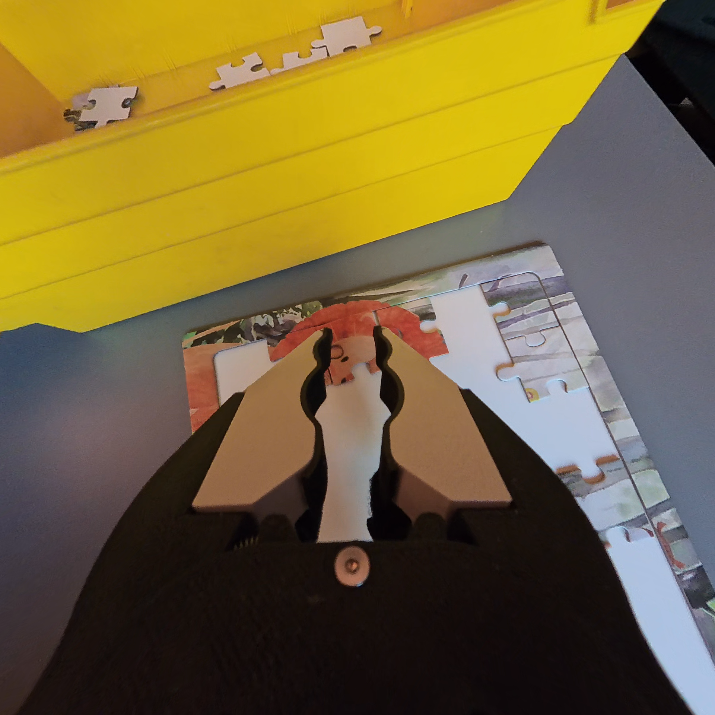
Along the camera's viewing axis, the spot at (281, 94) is 7.9 cm out.
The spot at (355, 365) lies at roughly 16.2 cm from the camera.
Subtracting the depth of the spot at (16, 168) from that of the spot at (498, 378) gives 7.9 cm.
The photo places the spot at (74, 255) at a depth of 11.0 cm.
